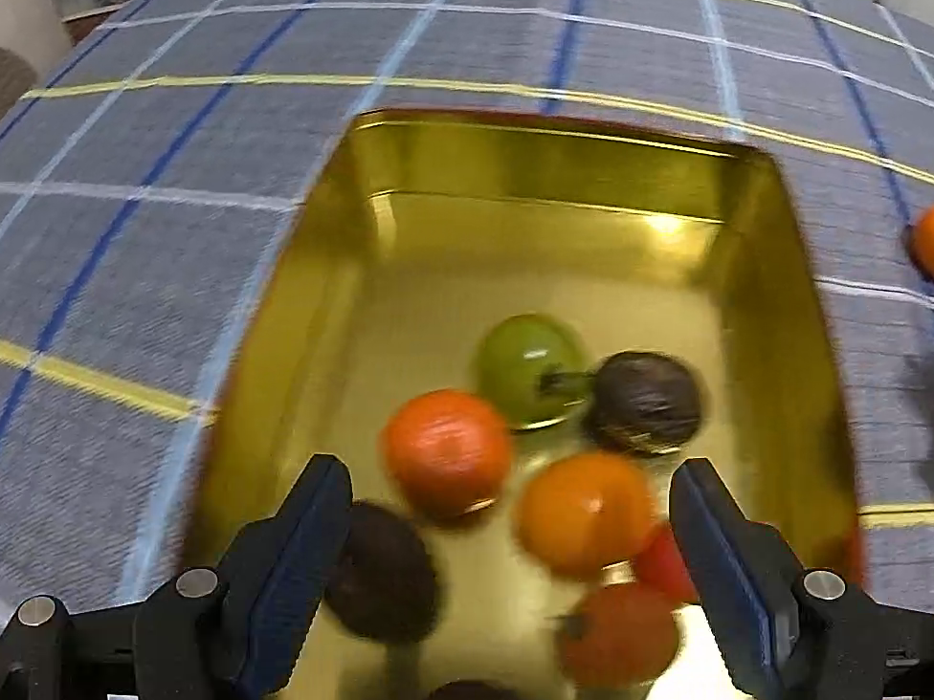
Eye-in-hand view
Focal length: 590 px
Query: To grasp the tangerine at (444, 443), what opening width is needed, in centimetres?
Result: 4 cm
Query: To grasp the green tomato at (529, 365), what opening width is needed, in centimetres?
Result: 3 cm
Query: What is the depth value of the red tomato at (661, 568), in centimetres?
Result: 15 cm
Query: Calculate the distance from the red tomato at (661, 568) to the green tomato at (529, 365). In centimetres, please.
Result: 7 cm
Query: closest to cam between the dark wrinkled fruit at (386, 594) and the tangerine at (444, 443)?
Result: The dark wrinkled fruit
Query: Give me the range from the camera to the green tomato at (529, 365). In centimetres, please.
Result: 17 cm
